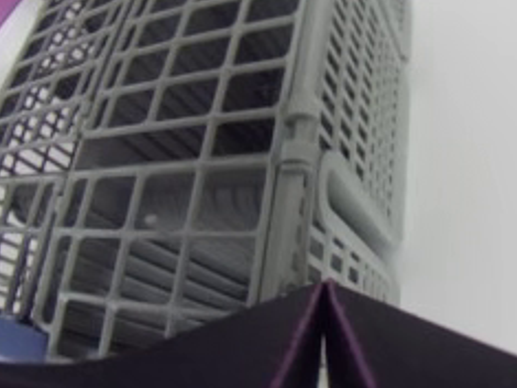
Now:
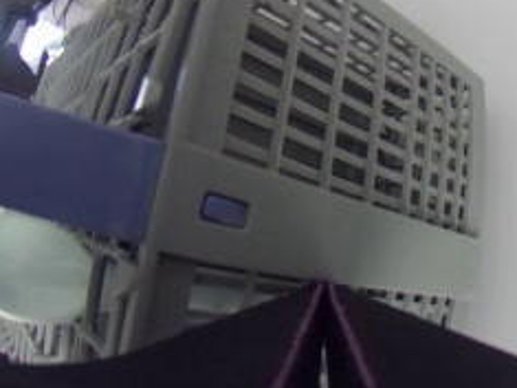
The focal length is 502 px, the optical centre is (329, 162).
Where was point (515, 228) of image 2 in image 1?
[431, 183]
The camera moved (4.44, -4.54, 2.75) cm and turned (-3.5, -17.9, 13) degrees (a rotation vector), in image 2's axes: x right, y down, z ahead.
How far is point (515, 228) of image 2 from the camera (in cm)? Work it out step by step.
Same point in image 1: (431, 183)
Lens distortion: too large to triangulate
Estimated depth ≈ 17.1 cm
